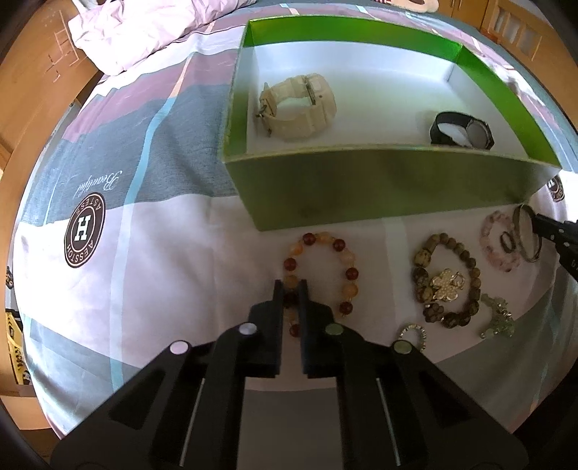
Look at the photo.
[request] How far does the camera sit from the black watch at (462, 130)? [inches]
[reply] 7 in
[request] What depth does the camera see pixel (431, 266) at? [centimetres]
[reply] 13 cm
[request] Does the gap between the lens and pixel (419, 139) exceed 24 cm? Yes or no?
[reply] no
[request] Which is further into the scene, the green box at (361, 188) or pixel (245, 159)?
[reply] the green box at (361, 188)
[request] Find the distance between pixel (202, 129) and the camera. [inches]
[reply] 7 in
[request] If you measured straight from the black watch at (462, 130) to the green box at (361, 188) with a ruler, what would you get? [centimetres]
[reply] 19 cm
